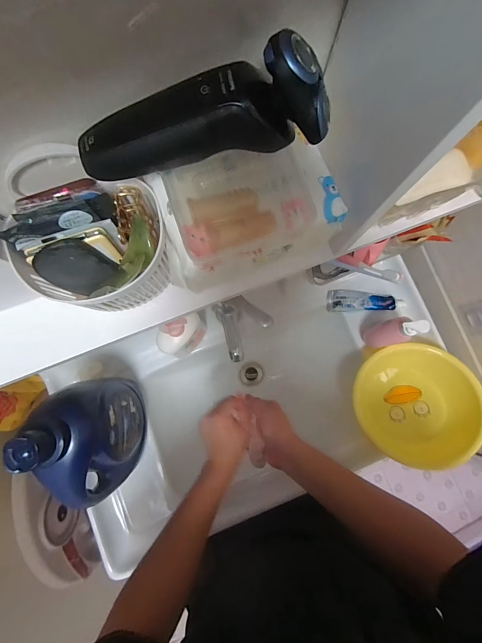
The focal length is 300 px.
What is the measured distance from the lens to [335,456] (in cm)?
75.0

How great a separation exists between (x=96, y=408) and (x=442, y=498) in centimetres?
151.1

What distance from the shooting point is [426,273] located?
0.649 m

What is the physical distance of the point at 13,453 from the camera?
1.122ft

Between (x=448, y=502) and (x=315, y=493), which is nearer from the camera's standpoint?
(x=315, y=493)

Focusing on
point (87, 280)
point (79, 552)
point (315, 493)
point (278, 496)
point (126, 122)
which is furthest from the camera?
point (79, 552)

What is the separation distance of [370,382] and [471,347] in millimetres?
206

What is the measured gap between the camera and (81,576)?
0.654 metres

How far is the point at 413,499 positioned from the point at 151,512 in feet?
4.063

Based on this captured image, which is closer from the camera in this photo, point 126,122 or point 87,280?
point 126,122

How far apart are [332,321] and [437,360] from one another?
222 millimetres

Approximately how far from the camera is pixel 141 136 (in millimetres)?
178

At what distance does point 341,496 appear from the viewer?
44.0 centimetres

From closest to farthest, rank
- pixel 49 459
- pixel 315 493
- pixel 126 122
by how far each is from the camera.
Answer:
pixel 126 122
pixel 49 459
pixel 315 493

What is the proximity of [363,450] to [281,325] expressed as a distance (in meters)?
0.356

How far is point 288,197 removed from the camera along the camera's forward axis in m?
0.238

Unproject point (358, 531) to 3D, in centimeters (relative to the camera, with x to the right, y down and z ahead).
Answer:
(16.8, 29.8, 42.4)

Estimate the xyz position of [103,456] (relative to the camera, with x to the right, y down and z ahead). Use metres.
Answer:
(-0.207, 0.203, 0.449)

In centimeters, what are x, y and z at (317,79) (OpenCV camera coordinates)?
(4.2, -13.3, 16.5)

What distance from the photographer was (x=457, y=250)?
553 mm

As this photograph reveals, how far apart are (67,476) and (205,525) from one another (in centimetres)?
20.2

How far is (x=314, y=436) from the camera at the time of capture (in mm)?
781

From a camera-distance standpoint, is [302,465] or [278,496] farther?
[278,496]
